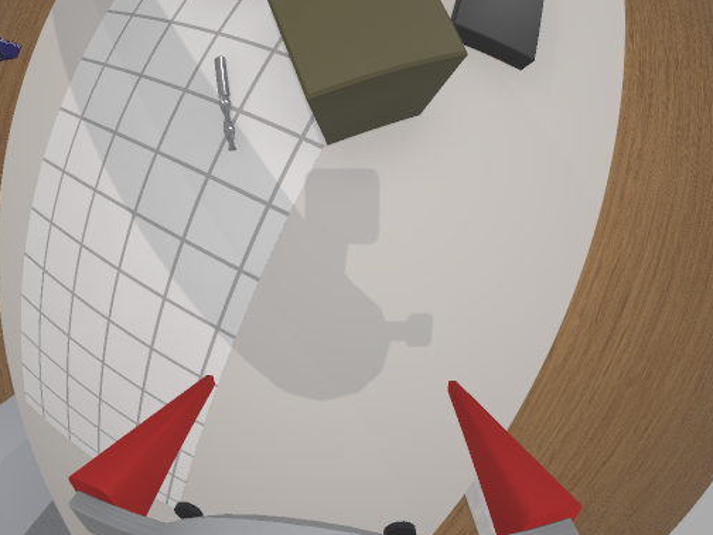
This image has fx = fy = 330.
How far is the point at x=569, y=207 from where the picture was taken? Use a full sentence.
The point at x=569, y=207 appears at a camera distance of 19.3cm.
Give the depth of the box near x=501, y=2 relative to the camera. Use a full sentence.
The box near x=501, y=2 sits 14.6cm from the camera.
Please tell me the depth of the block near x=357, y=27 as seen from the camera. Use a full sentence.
Relative to the camera, the block near x=357, y=27 sits at a depth of 9.0cm.
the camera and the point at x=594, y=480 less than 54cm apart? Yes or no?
No.
